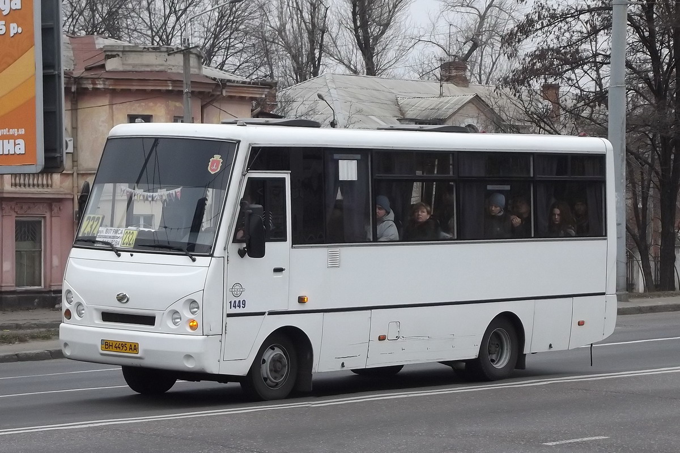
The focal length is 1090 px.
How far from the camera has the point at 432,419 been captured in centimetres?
945

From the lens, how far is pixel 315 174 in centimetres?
1098

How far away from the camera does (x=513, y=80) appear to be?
33156 mm

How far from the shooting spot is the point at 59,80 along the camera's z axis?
21.0 metres

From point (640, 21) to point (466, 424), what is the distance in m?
25.8

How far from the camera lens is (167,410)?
392 inches

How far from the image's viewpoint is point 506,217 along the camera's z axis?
501 inches

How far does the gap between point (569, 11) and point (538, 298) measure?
21.5m

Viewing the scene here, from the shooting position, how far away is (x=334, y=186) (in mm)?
11141

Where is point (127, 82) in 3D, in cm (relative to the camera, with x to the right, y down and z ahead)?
(-674, -457, 3475)

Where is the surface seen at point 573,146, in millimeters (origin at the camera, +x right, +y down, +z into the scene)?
(2874, -988, 13477)

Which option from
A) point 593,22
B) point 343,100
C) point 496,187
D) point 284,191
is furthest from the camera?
point 343,100

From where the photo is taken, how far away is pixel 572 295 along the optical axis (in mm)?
13320

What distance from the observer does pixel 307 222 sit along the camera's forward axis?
1085 centimetres

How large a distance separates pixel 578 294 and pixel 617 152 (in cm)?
1219

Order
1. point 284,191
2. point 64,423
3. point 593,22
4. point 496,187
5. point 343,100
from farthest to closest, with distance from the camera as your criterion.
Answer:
point 343,100, point 593,22, point 496,187, point 284,191, point 64,423

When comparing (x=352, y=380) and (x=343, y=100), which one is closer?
(x=352, y=380)

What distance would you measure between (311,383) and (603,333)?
434cm

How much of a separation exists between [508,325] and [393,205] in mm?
2285

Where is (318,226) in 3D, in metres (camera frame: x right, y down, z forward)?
(-0.22, 0.00, 10.94)

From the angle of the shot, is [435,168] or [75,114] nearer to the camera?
[435,168]

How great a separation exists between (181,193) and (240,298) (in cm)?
113

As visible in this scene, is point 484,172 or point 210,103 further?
point 210,103
